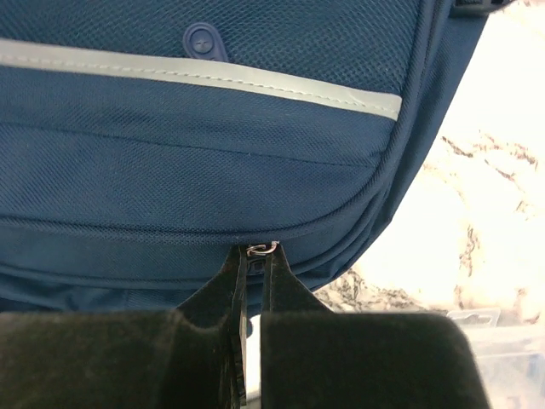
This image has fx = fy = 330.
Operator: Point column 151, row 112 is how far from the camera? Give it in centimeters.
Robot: 10.9 cm
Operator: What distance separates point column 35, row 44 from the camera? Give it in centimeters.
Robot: 10.1 cm
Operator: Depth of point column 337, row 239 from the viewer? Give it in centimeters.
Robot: 14.5 cm
